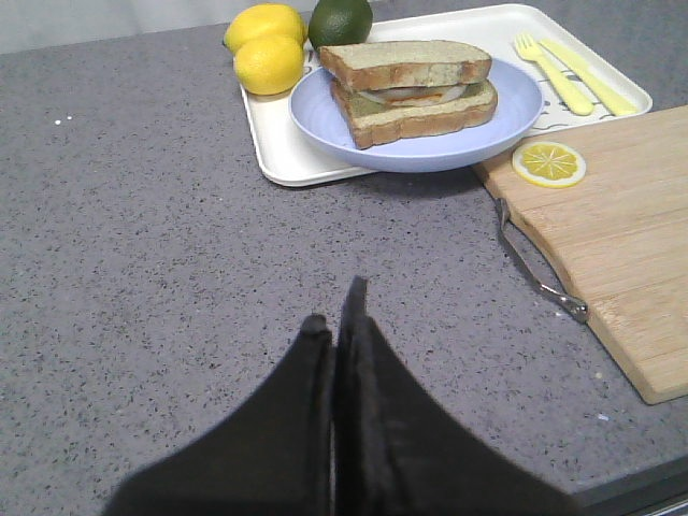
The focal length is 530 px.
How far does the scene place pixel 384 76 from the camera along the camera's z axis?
430 mm

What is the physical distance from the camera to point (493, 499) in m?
0.06

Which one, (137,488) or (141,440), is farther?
(141,440)

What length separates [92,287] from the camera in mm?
382

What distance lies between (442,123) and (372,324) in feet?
1.21

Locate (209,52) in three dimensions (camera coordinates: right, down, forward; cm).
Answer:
(-16.3, -21.9, 63.8)

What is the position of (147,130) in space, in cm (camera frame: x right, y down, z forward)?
(-19.4, -10.2, 52.3)

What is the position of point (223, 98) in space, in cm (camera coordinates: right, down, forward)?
(-12.9, -14.4, 56.0)

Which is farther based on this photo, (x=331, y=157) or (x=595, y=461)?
(x=331, y=157)

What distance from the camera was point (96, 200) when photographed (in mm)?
450

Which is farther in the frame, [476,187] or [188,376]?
[476,187]

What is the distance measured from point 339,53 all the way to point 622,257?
28.2cm

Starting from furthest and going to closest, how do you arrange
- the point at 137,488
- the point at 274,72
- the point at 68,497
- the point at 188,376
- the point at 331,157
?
the point at 274,72, the point at 331,157, the point at 188,376, the point at 68,497, the point at 137,488

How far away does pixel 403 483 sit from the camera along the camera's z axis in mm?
61

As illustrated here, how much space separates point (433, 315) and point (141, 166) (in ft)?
0.98

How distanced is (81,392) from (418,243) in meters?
0.25

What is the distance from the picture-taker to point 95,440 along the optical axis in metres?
0.30

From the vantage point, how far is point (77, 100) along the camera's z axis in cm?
56.8

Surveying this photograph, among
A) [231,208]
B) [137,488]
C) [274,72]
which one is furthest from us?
[274,72]

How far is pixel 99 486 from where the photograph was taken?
0.28m

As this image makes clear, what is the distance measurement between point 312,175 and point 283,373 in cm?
35.4

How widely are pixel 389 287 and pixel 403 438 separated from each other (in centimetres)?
30.1

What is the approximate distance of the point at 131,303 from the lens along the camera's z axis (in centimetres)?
37.1
